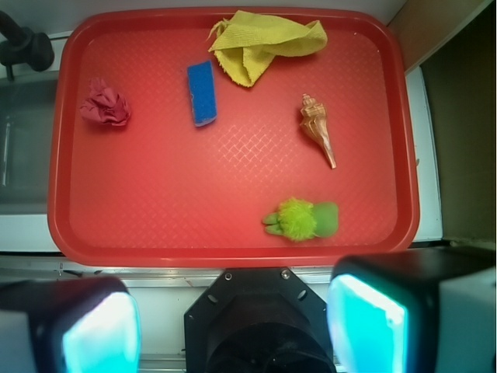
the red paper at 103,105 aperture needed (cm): 5
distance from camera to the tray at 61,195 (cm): 27
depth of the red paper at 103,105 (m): 0.26
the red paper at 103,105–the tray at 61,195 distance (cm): 11
